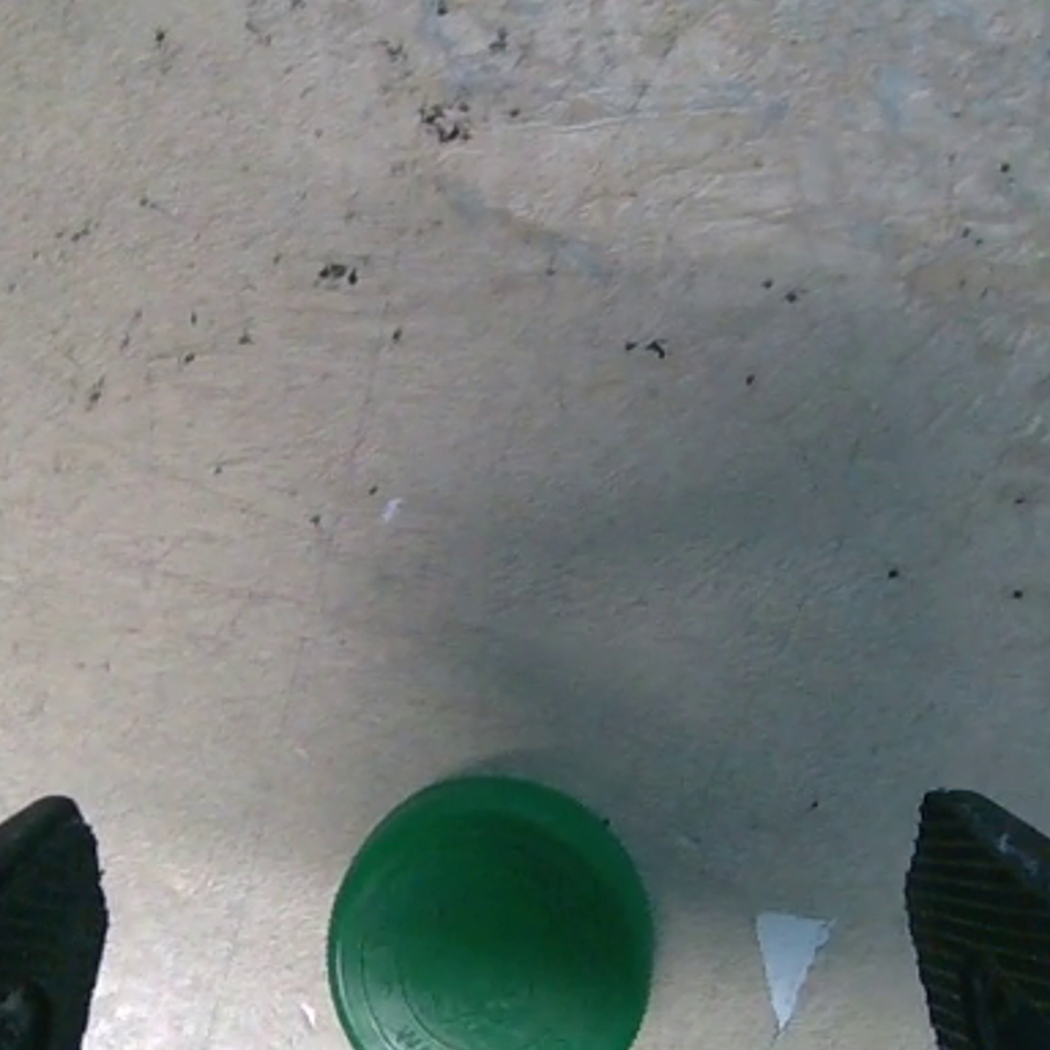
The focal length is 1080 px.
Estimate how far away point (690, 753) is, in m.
0.139
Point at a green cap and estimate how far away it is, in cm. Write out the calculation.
Position in the image: (493, 922)
Edges: (329, 952), (652, 952)
Size in the image = 652 - 329 = 323 px
Real size ~ 3.8 cm
Distance from the camera = focal length * real size / size in the image = 1080 * 3.8 / 323 = 12.7 cm
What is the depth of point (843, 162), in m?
0.145
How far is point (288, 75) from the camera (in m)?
0.153
